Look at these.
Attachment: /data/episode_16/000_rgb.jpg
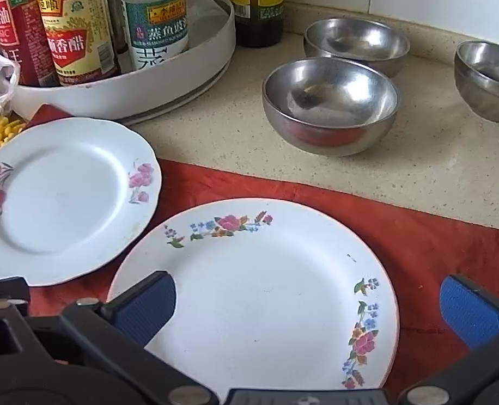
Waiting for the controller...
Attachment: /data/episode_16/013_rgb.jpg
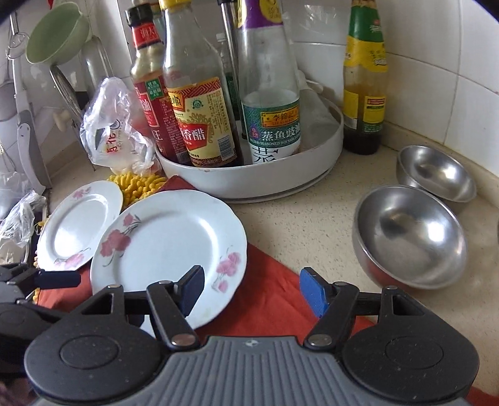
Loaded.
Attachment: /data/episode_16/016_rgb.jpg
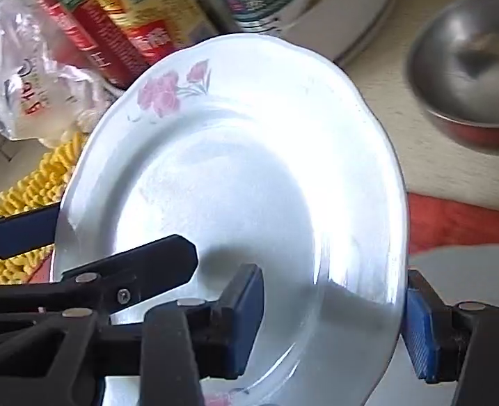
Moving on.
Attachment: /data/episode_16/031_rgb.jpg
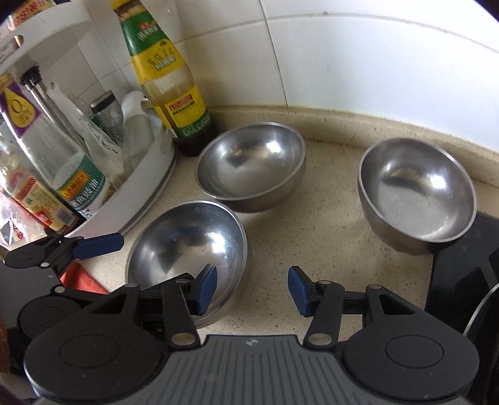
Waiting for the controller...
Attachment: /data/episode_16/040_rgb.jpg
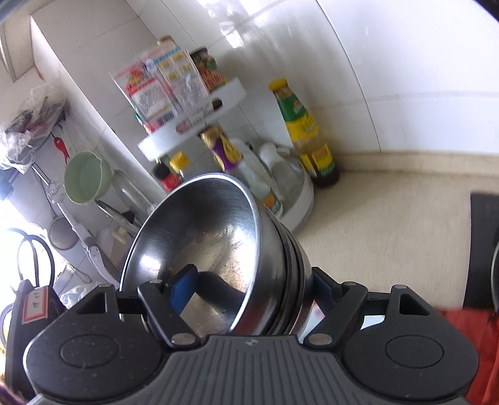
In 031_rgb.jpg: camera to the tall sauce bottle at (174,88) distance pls 26 cm
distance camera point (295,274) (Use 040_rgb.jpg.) 11 cm
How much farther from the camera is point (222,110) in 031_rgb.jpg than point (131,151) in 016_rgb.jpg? 13 cm
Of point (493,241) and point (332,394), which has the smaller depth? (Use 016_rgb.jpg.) point (332,394)
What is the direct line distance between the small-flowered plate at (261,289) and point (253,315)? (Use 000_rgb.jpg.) 2 cm
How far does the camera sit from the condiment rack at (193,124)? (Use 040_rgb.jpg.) 35 cm
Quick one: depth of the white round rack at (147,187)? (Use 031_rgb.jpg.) 29 cm
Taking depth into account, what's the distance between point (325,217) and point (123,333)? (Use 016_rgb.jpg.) 7 cm
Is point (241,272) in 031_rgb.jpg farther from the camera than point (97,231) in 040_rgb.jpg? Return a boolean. false
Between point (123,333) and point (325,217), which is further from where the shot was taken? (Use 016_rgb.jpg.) point (325,217)
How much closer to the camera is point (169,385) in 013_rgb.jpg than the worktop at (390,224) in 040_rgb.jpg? 33 cm
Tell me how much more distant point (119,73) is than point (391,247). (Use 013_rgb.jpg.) 16 cm
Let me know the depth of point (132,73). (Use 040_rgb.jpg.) 27 cm
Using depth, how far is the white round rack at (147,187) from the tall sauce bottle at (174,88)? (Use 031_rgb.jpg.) 14 cm
